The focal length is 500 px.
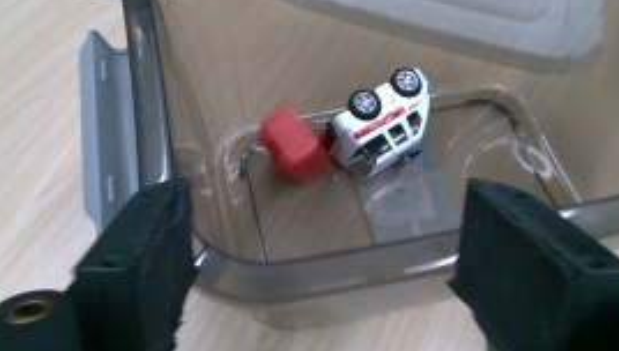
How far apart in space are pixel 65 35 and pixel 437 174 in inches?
10.53

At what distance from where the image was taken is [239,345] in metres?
0.244

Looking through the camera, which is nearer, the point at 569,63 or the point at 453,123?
the point at 453,123

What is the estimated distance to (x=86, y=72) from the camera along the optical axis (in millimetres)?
185

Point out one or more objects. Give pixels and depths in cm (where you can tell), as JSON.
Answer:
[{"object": "clear brown bin", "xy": [142, 88]}, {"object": "white toy car", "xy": [379, 125], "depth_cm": 26.4}, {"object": "red brick", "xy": [292, 144], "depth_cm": 27.6}]

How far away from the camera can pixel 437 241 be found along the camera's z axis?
13.6 cm

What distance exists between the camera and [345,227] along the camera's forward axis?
0.906 ft

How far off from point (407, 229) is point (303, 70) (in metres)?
0.129

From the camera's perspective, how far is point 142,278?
7.1cm

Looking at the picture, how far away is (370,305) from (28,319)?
207mm

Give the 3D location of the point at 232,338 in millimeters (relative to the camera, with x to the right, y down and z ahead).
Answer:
(-39, 81, 246)

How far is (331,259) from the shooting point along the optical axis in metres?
0.133

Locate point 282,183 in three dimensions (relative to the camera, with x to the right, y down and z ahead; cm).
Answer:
(-1.6, 0.5, 28.8)

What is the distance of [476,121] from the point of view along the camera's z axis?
31.8 centimetres

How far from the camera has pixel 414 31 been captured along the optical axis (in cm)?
34.9

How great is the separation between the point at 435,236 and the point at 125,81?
129 millimetres

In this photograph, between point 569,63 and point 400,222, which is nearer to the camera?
point 400,222

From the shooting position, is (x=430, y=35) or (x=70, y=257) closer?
(x=70, y=257)
